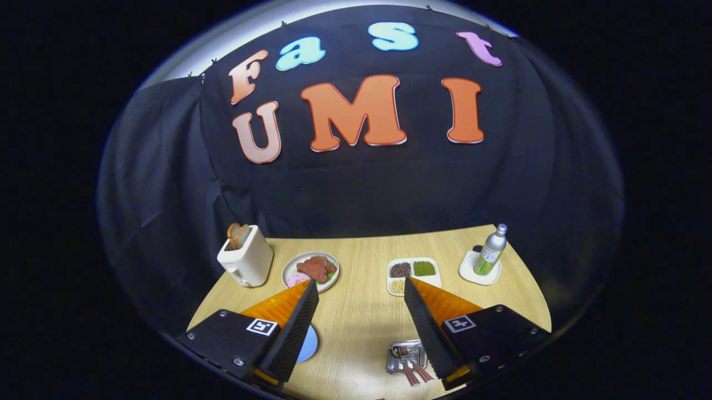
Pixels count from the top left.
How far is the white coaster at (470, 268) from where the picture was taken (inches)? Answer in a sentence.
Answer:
The depth of the white coaster at (470, 268) is 17.6 in.
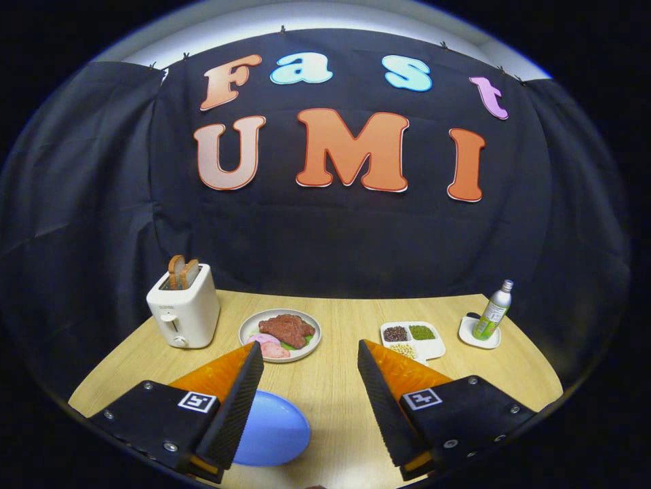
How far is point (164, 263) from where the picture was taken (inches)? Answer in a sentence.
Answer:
The depth of point (164, 263) is 30.4 in.
